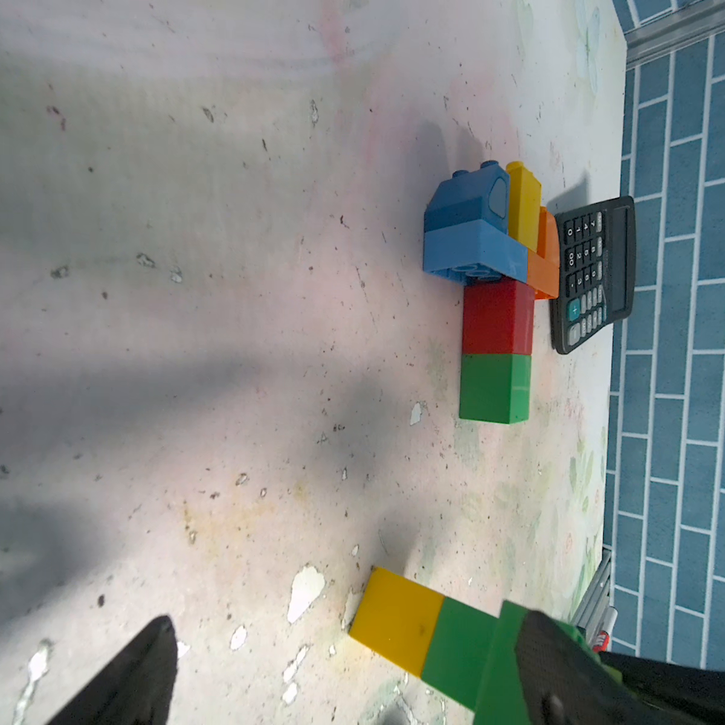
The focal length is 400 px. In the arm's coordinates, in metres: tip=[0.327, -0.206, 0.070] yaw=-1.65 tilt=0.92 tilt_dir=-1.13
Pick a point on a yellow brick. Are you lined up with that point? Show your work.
Yellow brick: at (395, 620)
Where the gripper would land if lowered vertically: (215, 546)
Error right in the image ≈ 0.072 m
Error up in the image ≈ -0.049 m
Image right, in the arm's axes = (cos(yaw), sin(yaw)) = (cos(-1.65), sin(-1.65)) = (-0.079, -0.997)
Image up, in the arm's axes = (-sin(yaw), cos(yaw)) = (0.997, -0.079)
Move = error right × image right + error up × image up = 0.072 × (-0.079, -0.997) + (-0.049) × (0.997, -0.079) = (-0.055, -0.068) m
Target = tip + move = (0.327, -0.206) + (-0.055, -0.068) = (0.272, -0.274) m
Length of the move = √((-0.055)² + (-0.068)²) = 0.087 m
Lined up (within 0.02 m)? 0.087 ≥ 0.02, so no
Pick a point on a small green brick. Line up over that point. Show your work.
Small green brick: at (496, 376)
Where the gripper would land if lowered vertically: (215, 546)
Error right in the image ≈ 0.166 m
Error up in the image ≈ 0.047 m
Image right, in the arm's axes = (cos(yaw), sin(yaw)) = (cos(-1.65), sin(-1.65)) = (-0.079, -0.997)
Image up, in the arm's axes = (-sin(yaw), cos(yaw)) = (0.997, -0.079)
Move = error right × image right + error up × image up = 0.166 × (-0.079, -0.997) + 0.047 × (0.997, -0.079) = (0.034, -0.169) m
Target = tip + move = (0.327, -0.206) + (0.034, -0.169) = (0.361, -0.375) m
Length of the move = √(0.034² + (-0.169)²) = 0.172 m
Lined up before the move (within 0.02 m)? 0.172 ≥ 0.02, so no
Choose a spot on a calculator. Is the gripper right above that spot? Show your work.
Calculator: at (597, 230)
Where the gripper would land if lowered vertically: (215, 546)
Error right in the image ≈ 0.389 m
Error up in the image ≈ 0.172 m
Image right, in the arm's axes = (cos(yaw), sin(yaw)) = (cos(-1.65), sin(-1.65)) = (-0.079, -0.997)
Image up, in the arm's axes = (-sin(yaw), cos(yaw)) = (0.997, -0.079)
Move = error right × image right + error up × image up = 0.389 × (-0.079, -0.997) + 0.172 × (0.997, -0.079) = (0.141, -0.401) m
Target = tip + move = (0.327, -0.206) + (0.141, -0.401) = (0.468, -0.607) m
Length of the move = √(0.141² + (-0.401)²) = 0.425 m
Lined up (within 0.02 m)? 0.425 ≥ 0.02, so no
